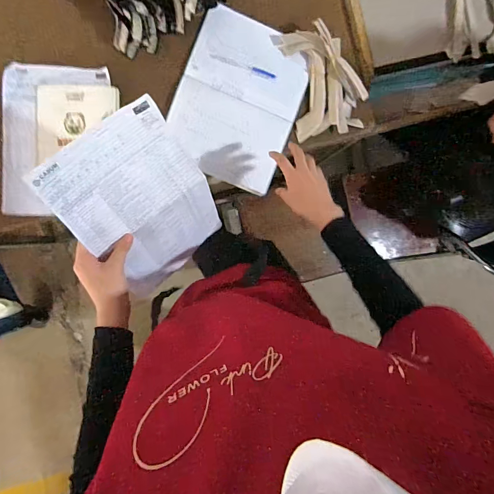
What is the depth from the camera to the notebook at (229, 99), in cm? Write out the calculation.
Opposite edges: (266, 25), (208, 175)
Physical span across the line of sight ≈ 33.8 cm
Span in the image = √((266 - 208)² + (175 - 25)²) = 161 px
Focal length ≈ 340 px
Distance = focal length × physical span / span in the image = 340 × 33.8 / 161 = 71.4 cm
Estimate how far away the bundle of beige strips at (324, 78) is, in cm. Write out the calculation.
Opposite edges: (316, 19), (345, 133)
Physical span across the line of sight ≈ 25.3 cm
Span in the image = √((345 - 316)² + (133 - 19)²) = 118 px
Distance = focal length × physical span / span in the image = 340 × 25.3 / 118 = 72.9 cm
